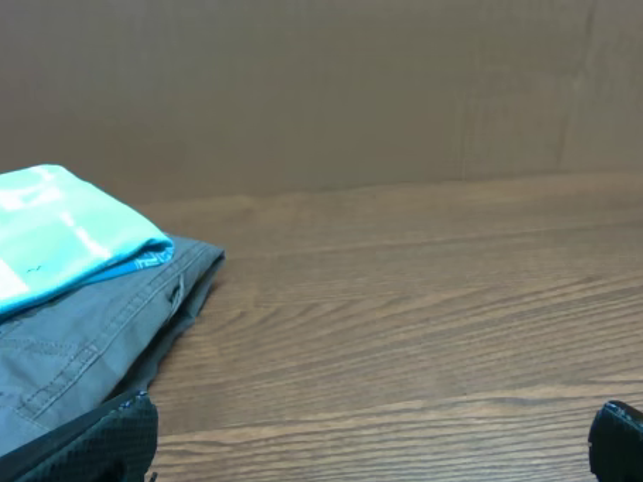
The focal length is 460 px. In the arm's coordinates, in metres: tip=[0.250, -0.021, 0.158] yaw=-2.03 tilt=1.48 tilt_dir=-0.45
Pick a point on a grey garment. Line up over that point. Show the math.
Grey garment: at (67, 355)
Where the gripper would land: below the picture
Error right in the picture ≈ -0.179 m
Error up in the picture ≈ 0.130 m
Picture right, in the arm's axes = (cos(yaw), sin(yaw)) = (cos(-2.03), sin(-2.03)) = (-0.443, -0.896)
Picture up, in the arm's axes = (-sin(yaw), cos(yaw)) = (0.896, -0.443)
Move = error right × picture right + error up × picture up = -0.179 × (-0.443, -0.896) + 0.130 × (0.896, -0.443) = (0.196, 0.103) m
Target = tip + move = (0.250, -0.021) + (0.196, 0.103) = (0.446, 0.082) m
Length of the move = √(0.196² + 0.103²) = 0.221 m
Lined up to begin with (within 0.02 m)? 0.221 ≥ 0.02, so no
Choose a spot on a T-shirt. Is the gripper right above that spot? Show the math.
T-shirt: at (9, 255)
Where the gripper would land: below the picture
Error right in the picture ≈ -0.249 m
Error up in the picture ≈ 0.197 m
Picture right, in the arm's axes = (cos(yaw), sin(yaw)) = (cos(-2.03), sin(-2.03)) = (-0.443, -0.896)
Picture up, in the arm's axes = (-sin(yaw), cos(yaw)) = (0.896, -0.443)
Move = error right × picture right + error up × picture up = -0.249 × (-0.443, -0.896) + 0.197 × (0.896, -0.443) = (0.287, 0.136) m
Target = tip + move = (0.250, -0.021) + (0.287, 0.136) = (0.537, 0.115) m
Length of the move = √(0.287² + 0.136²) = 0.318 m
Lined up (within 0.02 m)? 0.318 ≥ 0.02, so no
